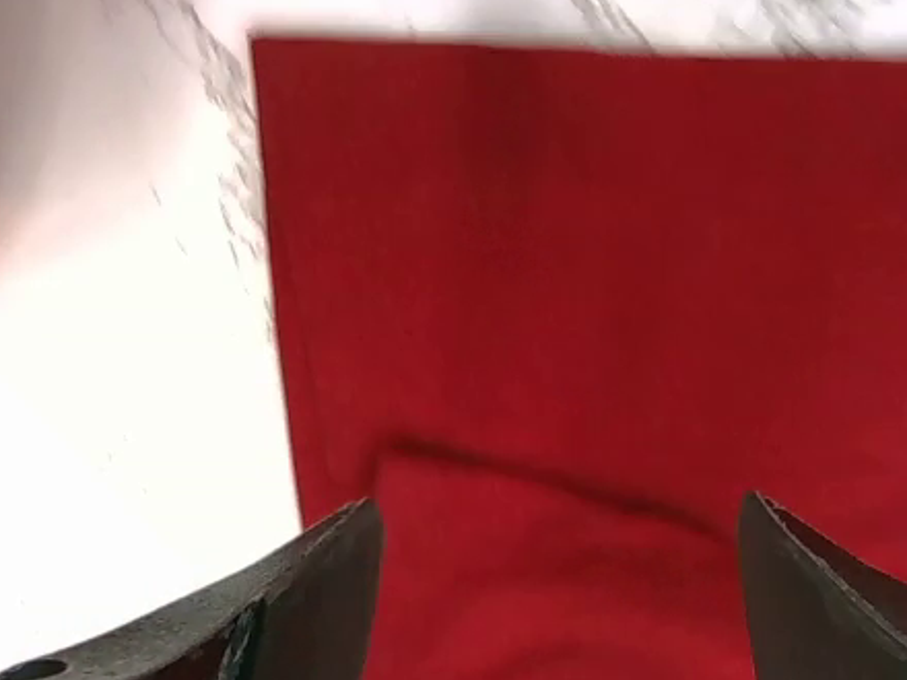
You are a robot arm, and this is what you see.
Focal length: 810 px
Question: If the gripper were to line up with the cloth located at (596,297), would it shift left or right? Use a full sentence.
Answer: In the photo, the cloth located at (596,297) is found to the right of the gripper.

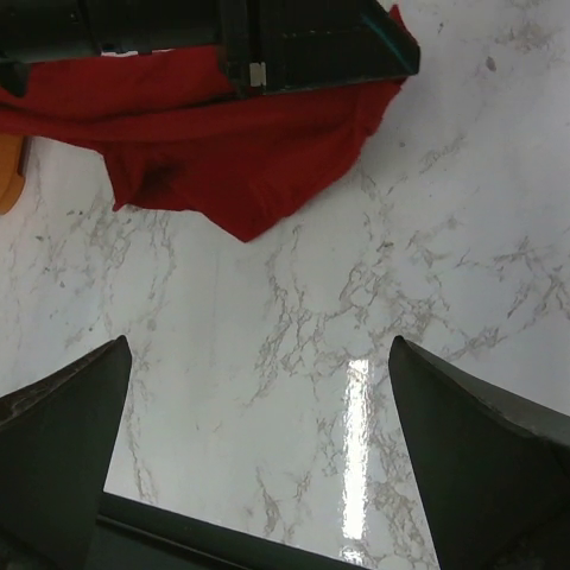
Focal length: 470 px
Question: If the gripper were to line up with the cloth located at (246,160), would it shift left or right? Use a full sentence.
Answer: In the photo, the cloth located at (246,160) is found to the left of the gripper.

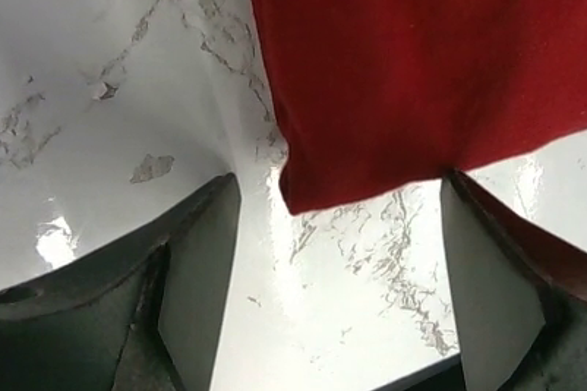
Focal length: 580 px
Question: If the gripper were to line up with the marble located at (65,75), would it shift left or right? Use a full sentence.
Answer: In the photo, the marble located at (65,75) is found to the left of the gripper.

